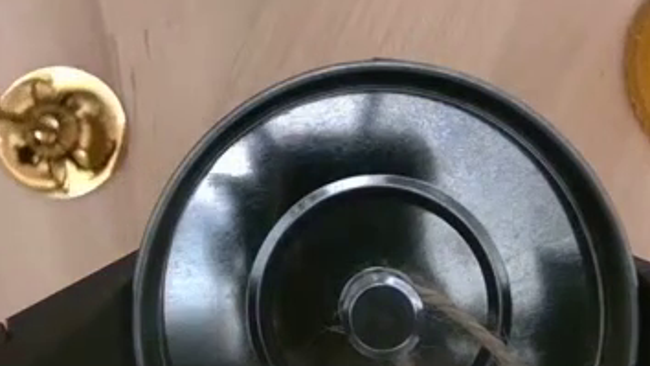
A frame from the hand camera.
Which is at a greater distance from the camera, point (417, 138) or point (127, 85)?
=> point (127, 85)
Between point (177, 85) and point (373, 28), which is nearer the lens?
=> point (373, 28)
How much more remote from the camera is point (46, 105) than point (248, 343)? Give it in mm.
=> 212
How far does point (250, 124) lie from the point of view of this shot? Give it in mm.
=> 90
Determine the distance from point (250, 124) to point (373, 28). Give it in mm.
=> 111
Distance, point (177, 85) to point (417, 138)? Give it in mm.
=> 251
